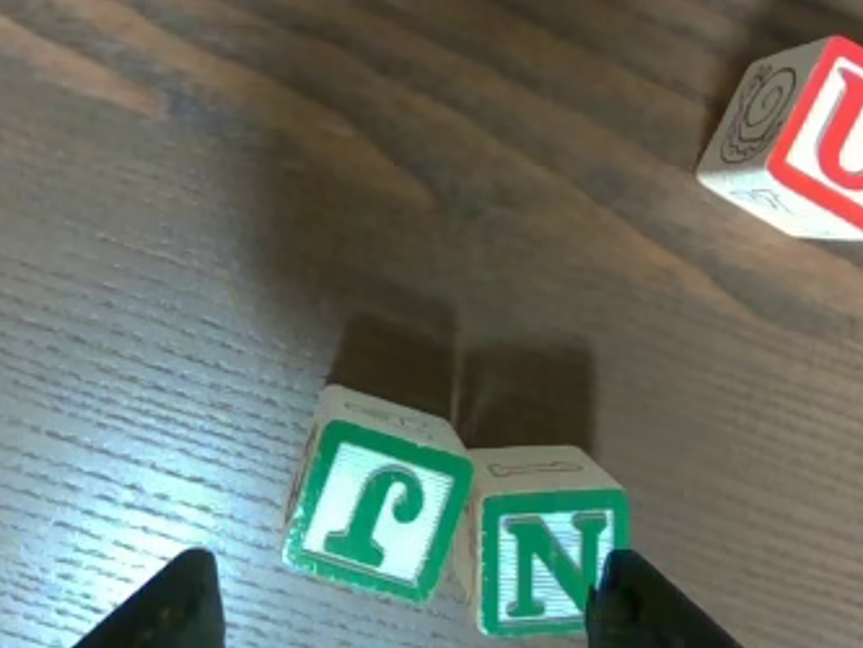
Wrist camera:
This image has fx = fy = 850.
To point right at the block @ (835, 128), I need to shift 8.4 cm right and 3.2 cm up.
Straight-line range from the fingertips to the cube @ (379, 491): 6.2 cm.
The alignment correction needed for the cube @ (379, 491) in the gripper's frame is 0.3 cm left and 2.9 cm down.
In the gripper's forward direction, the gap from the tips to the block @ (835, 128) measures 8.8 cm.
